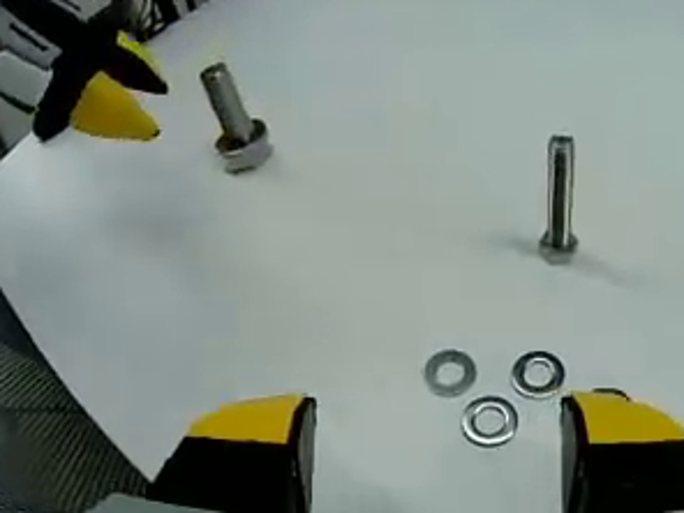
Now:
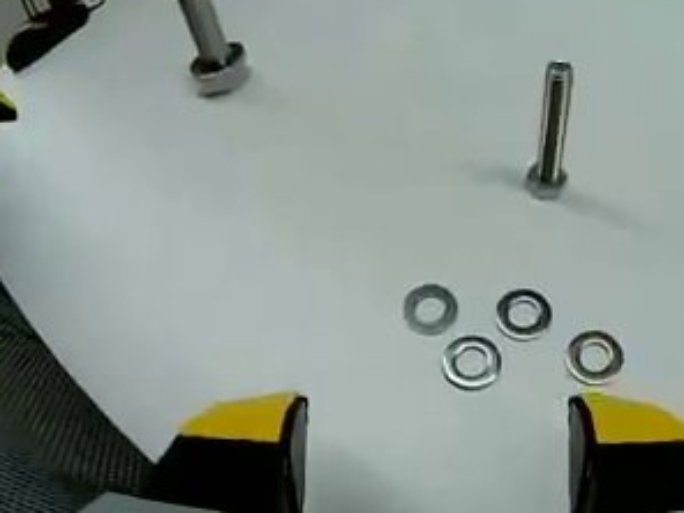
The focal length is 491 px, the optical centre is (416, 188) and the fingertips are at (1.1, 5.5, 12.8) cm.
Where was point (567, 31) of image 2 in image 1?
[572, 94]
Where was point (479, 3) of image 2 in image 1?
[488, 74]
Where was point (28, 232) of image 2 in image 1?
[57, 294]
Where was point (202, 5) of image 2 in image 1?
[225, 85]
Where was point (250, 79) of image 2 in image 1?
[273, 156]
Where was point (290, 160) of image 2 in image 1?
[312, 235]
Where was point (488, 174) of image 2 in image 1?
[501, 242]
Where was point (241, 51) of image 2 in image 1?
[263, 129]
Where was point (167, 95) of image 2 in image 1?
[193, 172]
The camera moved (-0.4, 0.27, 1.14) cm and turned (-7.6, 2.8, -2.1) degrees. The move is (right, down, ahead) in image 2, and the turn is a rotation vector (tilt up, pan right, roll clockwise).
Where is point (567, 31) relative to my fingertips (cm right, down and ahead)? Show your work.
In image 1: (572, 94)
Lens distortion: too large to triangulate
Estimated depth ≈ 27.9 cm
Right of the camera ≈ 9.2 cm
Down from the camera ≈ -9.6 cm
From the fingertips = (right, down, depth) - fingertips = (9.2, -9.6, 27.9) - (1.1, 5.5, 12.8) = (8.1, -15.1, 15.1) cm
Between the fingers? no
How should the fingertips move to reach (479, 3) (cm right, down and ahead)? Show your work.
In image 1: (488, 74)
Lens distortion: small
Without the rotation = (488, 74) rotated by (7.6, -2.8, 2.1) degrees = (472, 6)
Disparity in x = 472 - 479 = -7 px, too small to triangulate
Estimated depth ≈ 31.1 cm
Right of the camera ≈ 4.2 cm
Down from the camera ≈ -12.4 cm
From the fingertips = (right, down, depth) - fingertips = (4.2, -12.4, 31.1) - (1.1, 5.5, 12.8) = (3.1, -17.9, 18.3) cm
Between the fingers? no
